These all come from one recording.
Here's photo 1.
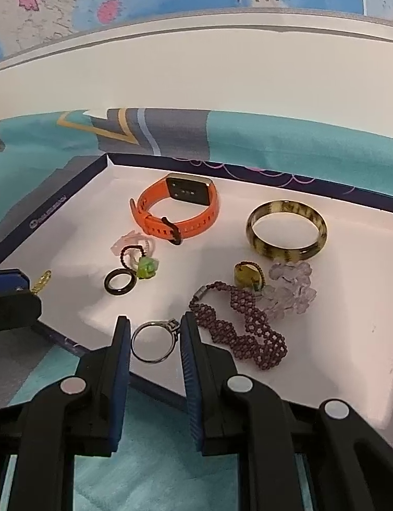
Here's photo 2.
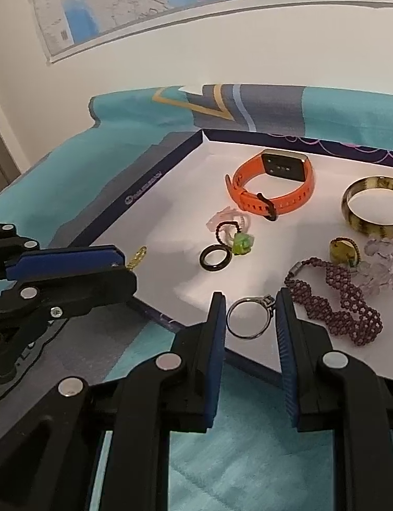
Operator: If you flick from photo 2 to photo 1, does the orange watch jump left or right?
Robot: Left
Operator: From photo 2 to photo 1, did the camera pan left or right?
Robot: Right
